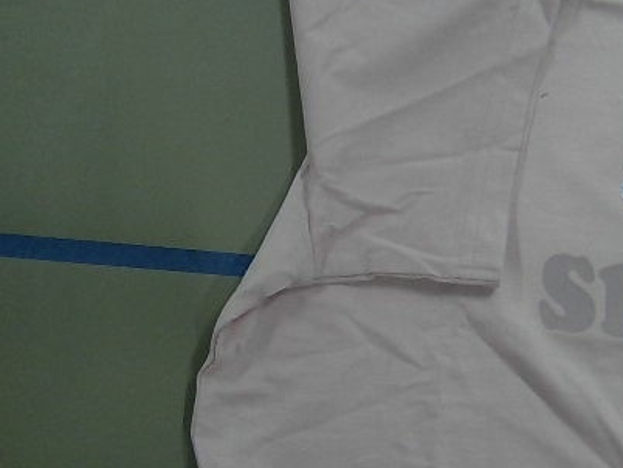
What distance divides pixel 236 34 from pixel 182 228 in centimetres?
9.7

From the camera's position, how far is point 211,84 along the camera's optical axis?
0.330 meters

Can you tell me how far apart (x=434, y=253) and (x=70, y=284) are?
0.517 feet

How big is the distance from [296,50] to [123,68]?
8.1 centimetres

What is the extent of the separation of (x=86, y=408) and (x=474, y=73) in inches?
9.15

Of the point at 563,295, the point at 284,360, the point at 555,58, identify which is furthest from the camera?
the point at 555,58

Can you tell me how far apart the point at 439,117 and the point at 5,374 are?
221mm

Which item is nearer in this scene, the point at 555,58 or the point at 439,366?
the point at 439,366

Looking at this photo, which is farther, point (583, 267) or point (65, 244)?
point (583, 267)

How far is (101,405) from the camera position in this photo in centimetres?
29.1

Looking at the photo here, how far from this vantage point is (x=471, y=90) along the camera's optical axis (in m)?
0.346

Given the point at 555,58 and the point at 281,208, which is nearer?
the point at 281,208

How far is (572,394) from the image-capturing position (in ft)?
1.032

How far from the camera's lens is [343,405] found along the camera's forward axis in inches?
11.91

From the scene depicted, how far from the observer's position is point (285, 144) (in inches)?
12.93

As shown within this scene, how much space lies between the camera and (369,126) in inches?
13.15

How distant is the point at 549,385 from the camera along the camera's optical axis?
12.38 inches

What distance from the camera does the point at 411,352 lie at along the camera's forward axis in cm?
31.2

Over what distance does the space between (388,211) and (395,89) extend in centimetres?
6.0

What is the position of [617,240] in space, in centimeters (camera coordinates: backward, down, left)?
(-33.6, 0.3, -14.2)

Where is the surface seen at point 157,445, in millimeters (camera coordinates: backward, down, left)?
(-291, 85, 62)

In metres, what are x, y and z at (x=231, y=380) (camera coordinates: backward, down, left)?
(-0.298, 0.061, 0.033)

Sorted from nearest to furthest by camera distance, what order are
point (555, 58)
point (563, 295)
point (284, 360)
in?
point (284, 360)
point (563, 295)
point (555, 58)
